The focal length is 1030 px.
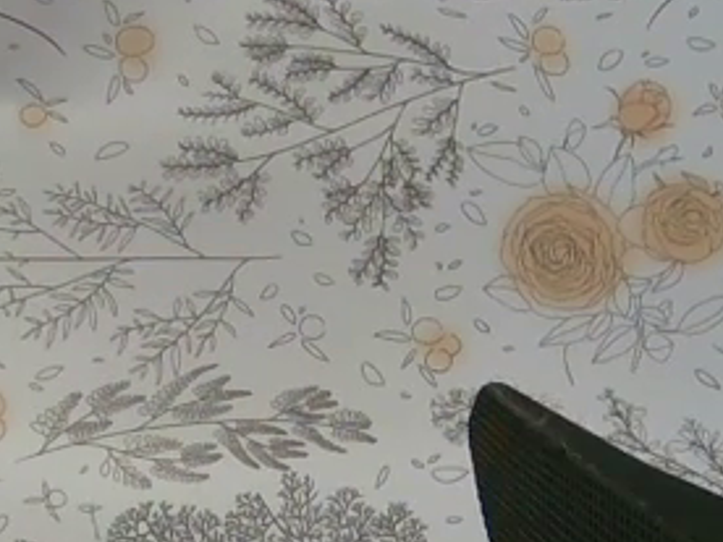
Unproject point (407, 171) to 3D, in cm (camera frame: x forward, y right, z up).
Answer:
(34.5, 1.4, 3.3)

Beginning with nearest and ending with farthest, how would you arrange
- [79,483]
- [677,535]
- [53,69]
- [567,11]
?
[677,535], [79,483], [53,69], [567,11]

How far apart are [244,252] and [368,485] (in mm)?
83

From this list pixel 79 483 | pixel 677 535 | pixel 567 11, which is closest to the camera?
pixel 677 535

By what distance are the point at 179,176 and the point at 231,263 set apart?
0.110 feet

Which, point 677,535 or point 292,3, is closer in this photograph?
point 677,535

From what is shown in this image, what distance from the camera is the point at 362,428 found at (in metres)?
0.329

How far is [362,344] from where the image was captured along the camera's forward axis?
0.333 metres

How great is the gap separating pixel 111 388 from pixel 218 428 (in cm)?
3.6

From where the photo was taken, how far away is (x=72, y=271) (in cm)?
32.4

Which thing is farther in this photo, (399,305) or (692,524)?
(399,305)

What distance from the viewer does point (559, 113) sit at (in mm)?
355

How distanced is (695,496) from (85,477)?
0.242 meters

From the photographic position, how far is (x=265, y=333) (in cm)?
33.0

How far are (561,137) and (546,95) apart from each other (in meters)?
0.015

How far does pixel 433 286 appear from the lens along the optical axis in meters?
0.340

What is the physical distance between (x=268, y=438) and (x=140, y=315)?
2.23 inches

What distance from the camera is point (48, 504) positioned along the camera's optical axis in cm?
31.1

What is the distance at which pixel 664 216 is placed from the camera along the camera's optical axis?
0.354 metres

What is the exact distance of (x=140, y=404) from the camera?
12.60 inches

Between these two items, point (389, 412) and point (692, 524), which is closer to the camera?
point (692, 524)

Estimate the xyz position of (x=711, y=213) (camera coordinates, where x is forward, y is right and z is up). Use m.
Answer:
(0.357, 0.111, 0.019)

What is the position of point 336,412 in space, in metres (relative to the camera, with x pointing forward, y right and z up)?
(0.328, -0.009, -0.045)
